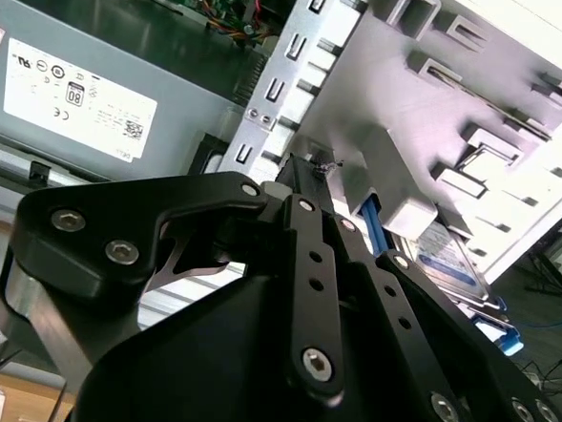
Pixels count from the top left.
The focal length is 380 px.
depth diff point (315, 199) - point (15, 247) ... 61 mm
point (315, 199)–point (387, 330) distance ... 61 mm
range point (88, 177) to point (471, 397) ... 216 mm
point (88, 177) depth ... 221 mm
point (24, 93) distance to camera ... 198 mm
